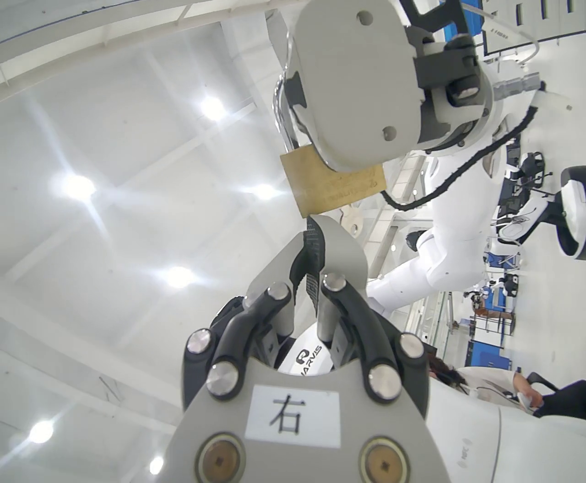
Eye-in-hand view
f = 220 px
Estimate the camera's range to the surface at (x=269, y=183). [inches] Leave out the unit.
240.1
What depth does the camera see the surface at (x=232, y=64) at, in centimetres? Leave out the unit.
506.3
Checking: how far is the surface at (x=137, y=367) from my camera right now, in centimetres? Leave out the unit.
455.5
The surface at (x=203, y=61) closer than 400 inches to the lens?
Yes.
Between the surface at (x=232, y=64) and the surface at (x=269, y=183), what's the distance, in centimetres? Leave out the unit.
293.0
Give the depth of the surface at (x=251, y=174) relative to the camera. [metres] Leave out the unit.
5.727
